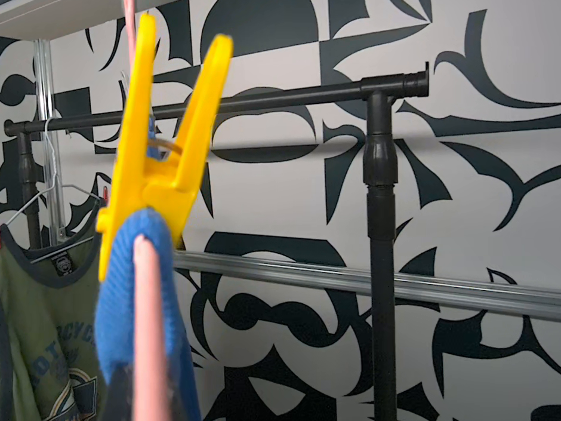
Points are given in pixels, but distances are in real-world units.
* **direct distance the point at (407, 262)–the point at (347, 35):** 0.364 m
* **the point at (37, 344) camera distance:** 0.550 m
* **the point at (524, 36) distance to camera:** 0.649 m
